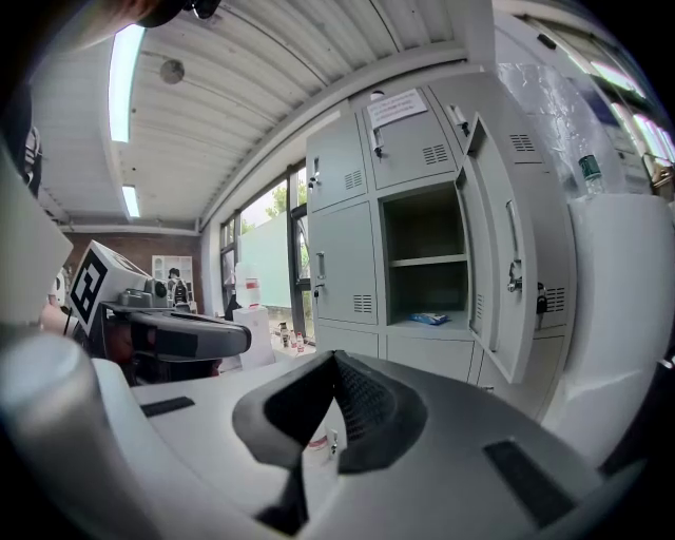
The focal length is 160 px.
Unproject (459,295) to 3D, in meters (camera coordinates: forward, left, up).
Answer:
(0.661, -0.597, -0.118)

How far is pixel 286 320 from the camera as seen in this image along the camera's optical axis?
1.979 meters

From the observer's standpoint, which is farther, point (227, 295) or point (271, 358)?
point (227, 295)

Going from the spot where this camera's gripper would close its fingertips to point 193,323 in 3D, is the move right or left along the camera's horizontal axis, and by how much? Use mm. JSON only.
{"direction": "left", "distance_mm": 107}

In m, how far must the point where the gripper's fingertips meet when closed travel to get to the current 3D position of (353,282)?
0.449

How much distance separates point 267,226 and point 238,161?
112.3 cm

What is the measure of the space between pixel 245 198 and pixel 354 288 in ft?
9.371

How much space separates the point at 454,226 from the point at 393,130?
51.3cm

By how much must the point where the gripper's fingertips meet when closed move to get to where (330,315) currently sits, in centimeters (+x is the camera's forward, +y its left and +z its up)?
(50.5, 1.8, -12.1)

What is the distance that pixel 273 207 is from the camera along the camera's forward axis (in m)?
2.123

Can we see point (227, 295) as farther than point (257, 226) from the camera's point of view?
Yes

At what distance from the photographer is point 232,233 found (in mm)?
2917

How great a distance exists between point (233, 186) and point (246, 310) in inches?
81.58

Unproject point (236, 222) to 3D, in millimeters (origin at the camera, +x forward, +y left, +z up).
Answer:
(2727, 1950, 969)

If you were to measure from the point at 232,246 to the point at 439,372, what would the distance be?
138.15 inches

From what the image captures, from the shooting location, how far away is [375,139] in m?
0.480

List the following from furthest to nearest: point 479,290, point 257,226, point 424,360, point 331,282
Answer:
point 257,226
point 331,282
point 424,360
point 479,290

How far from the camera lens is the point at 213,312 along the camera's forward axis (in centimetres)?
293.4

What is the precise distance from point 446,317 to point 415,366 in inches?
7.56

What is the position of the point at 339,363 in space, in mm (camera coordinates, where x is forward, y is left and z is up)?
(98, -1, -61)

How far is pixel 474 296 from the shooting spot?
13.47 inches

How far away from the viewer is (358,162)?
0.525 m

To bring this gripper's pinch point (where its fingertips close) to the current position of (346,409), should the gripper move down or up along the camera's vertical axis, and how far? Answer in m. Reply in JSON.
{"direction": "down", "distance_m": 0.043}

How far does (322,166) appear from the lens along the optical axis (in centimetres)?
62.0

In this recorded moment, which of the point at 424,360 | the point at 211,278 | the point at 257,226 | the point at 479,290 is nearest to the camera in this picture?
the point at 479,290

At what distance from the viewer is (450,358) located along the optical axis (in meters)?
0.369

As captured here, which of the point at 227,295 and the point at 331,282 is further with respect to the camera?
the point at 227,295
